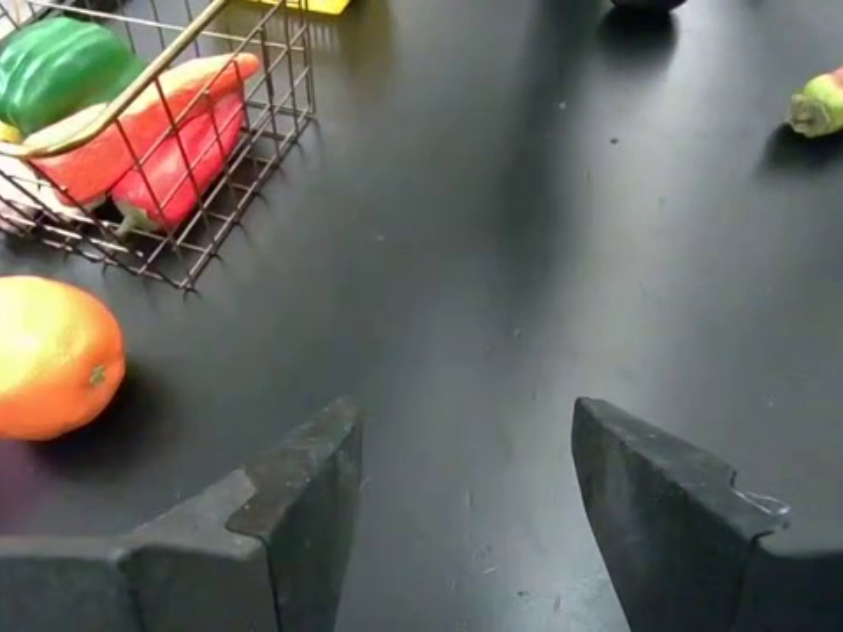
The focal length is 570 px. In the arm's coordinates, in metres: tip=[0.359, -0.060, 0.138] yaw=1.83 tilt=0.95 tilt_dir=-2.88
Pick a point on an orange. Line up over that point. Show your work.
Orange: at (18, 359)
Where the gripper would land: (447, 571)
Gap right in the image ≈ -0.167 m
Gap up in the image ≈ 0.067 m
Image right, in the arm's axes = (cos(yaw), sin(yaw)) = (cos(1.83), sin(1.83)) = (-0.256, 0.967)
Image up, in the arm's axes = (-sin(yaw), cos(yaw)) = (-0.967, -0.256)
Move = gap right × image right + gap up × image up = -0.167 × (-0.256, 0.967) + 0.067 × (-0.967, -0.256) = (-0.022, -0.179) m
Target = tip + move = (0.359, -0.060) + (-0.022, -0.179) = (0.337, -0.239) m
Distance to move = √((-0.022)² + (-0.179)²) = 0.180 m
Lined up before moving (within 0.02 m)? 0.180 ≥ 0.02, so no
